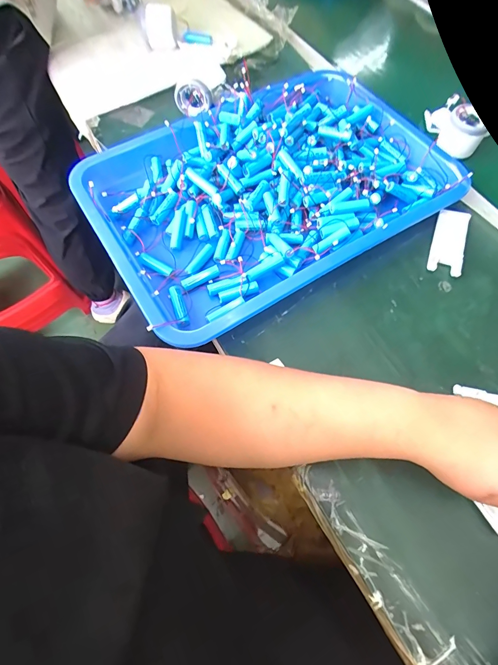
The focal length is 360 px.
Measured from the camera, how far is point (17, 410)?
215 millimetres

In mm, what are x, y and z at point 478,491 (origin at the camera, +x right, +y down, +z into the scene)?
(189, 131, 296)

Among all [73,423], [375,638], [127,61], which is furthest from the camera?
[127,61]

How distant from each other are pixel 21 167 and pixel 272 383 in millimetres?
716

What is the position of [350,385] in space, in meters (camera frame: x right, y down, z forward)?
(0.091, 0.048, 0.325)

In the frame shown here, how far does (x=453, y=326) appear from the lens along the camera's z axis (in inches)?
16.82

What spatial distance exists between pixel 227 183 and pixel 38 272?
118.2 cm

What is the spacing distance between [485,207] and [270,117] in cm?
33.0

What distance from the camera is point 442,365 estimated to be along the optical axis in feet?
1.326

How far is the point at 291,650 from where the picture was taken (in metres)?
0.385

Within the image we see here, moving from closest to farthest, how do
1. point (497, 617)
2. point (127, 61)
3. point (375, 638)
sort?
point (497, 617)
point (375, 638)
point (127, 61)

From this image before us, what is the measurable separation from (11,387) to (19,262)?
4.257ft

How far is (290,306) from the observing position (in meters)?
0.440

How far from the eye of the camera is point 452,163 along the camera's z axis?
487 millimetres

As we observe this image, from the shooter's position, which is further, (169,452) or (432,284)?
(432,284)

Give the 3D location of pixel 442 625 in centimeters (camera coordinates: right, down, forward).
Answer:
(16.5, 25.0, 30.6)

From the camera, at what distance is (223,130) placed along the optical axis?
0.513 metres

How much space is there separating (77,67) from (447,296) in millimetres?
682

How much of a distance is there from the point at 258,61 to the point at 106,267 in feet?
2.014

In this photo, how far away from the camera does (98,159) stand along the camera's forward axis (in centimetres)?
48.7

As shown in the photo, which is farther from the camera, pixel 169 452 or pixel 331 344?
pixel 331 344

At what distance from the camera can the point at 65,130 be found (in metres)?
0.646

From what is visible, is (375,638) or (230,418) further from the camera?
(375,638)
